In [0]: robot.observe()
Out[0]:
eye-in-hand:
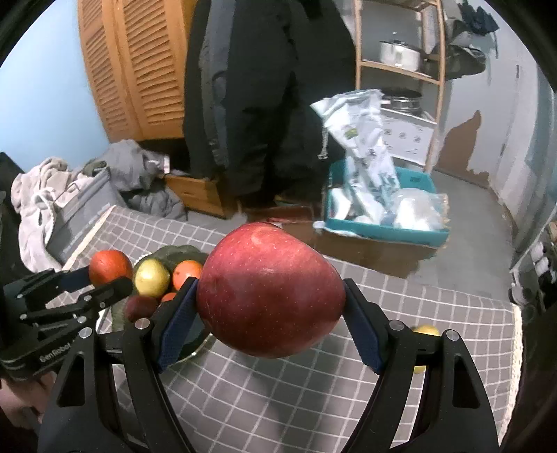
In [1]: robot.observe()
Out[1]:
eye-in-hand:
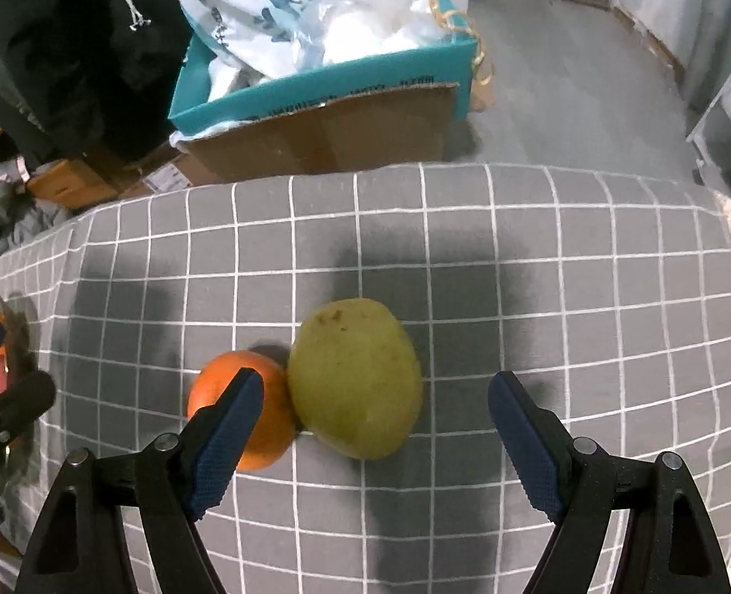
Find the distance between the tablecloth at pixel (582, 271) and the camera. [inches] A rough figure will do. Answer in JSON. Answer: {"estimate_in": 7}
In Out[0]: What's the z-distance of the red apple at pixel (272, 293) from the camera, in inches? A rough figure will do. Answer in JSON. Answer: {"estimate_in": 3}
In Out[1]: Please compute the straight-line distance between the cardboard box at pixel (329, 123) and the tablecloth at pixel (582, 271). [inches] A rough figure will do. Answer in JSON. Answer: {"estimate_in": 12}
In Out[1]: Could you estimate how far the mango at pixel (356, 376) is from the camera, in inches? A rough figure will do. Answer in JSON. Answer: {"estimate_in": 5}
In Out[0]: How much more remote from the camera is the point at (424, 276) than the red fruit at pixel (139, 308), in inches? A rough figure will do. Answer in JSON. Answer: {"estimate_in": 16}
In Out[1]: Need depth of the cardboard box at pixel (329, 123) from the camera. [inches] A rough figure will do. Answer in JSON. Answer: {"estimate_in": 14}
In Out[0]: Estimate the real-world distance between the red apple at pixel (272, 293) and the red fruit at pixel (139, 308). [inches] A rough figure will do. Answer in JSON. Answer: {"estimate_in": 13}
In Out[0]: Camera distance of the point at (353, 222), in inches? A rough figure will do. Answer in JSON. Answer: {"estimate_in": 19}
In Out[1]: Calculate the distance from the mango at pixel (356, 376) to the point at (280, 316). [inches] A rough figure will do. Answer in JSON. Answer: {"estimate_in": 3}
